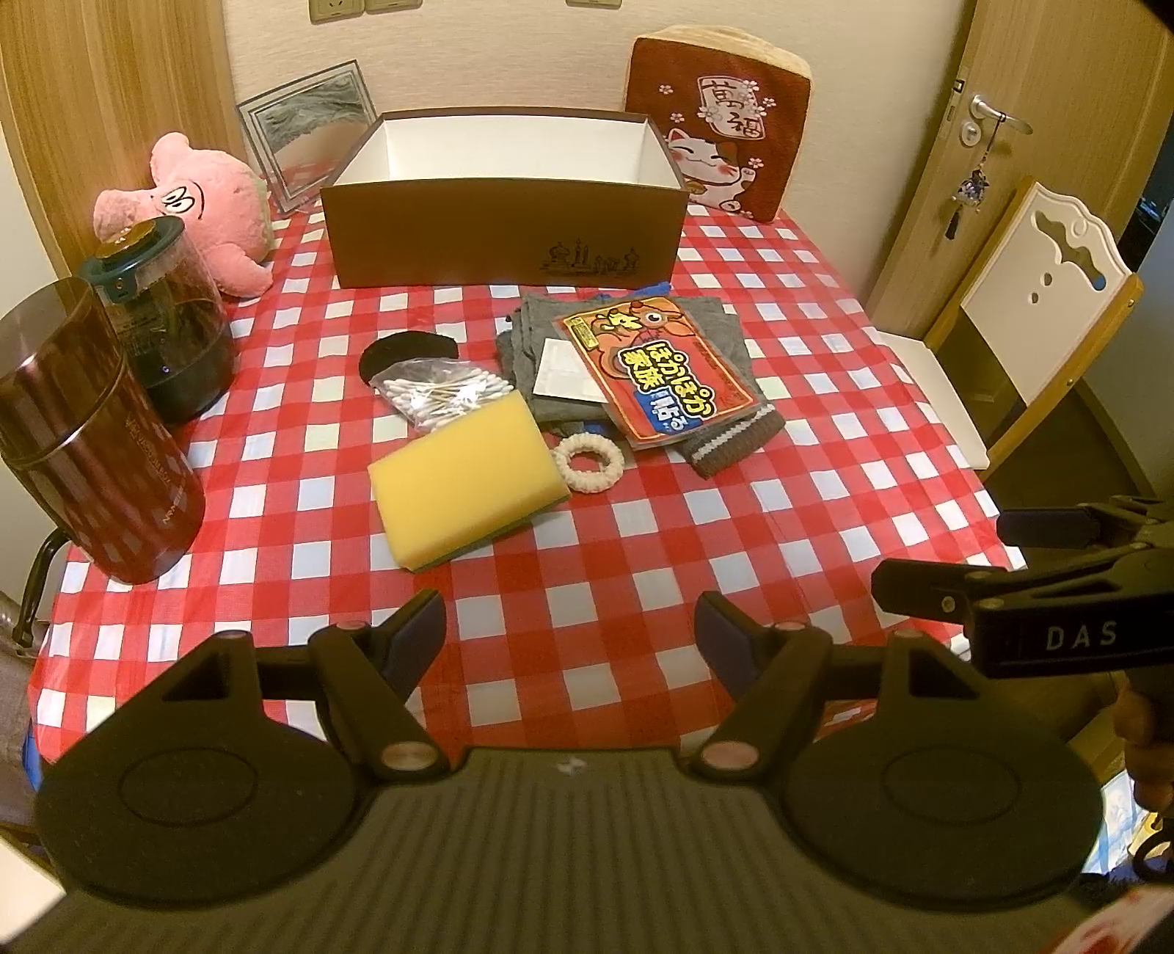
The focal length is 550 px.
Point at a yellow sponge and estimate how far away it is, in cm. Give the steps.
Pixel: (467, 481)
Edges: (383, 524), (545, 444)
Apparent span = √((545 - 383)² + (524 - 444)²) = 181 px
Physical span ≈ 10.9 cm
Depth = focal length · physical span / apparent span = 550 · 10.9 / 181 = 33.1 cm
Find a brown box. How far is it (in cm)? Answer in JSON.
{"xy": [442, 197], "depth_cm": 43.6}
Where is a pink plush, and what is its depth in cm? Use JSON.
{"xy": [205, 187], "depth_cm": 40.4}
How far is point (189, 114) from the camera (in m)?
0.462
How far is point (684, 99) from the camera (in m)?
0.561
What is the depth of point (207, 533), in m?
0.332
